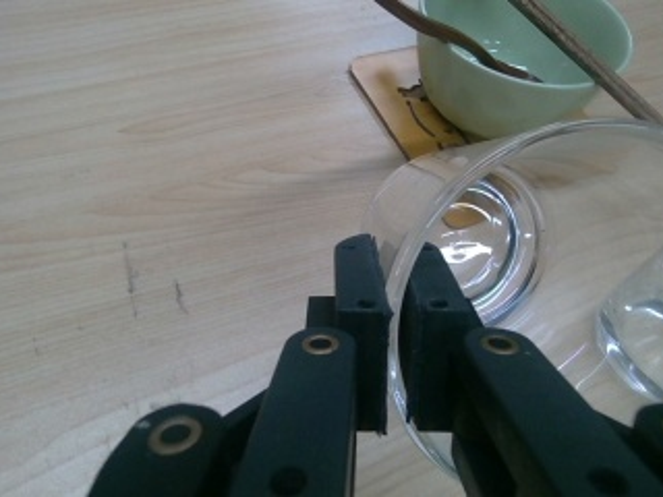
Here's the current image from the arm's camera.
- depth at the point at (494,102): 23.6 cm
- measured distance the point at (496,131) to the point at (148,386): 22.6 cm
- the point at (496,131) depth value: 26.0 cm
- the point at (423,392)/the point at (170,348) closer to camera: the point at (423,392)
